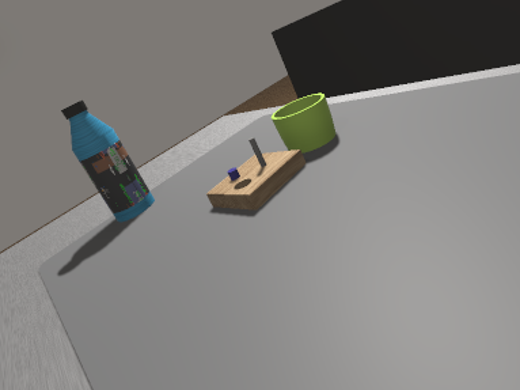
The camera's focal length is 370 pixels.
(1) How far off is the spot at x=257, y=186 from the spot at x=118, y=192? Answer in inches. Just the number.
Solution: 9
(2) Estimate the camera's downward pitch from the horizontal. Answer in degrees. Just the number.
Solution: 23
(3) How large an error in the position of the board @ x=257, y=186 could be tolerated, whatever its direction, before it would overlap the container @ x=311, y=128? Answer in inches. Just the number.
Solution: 1
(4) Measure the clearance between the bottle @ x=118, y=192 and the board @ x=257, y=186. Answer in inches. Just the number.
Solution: 5
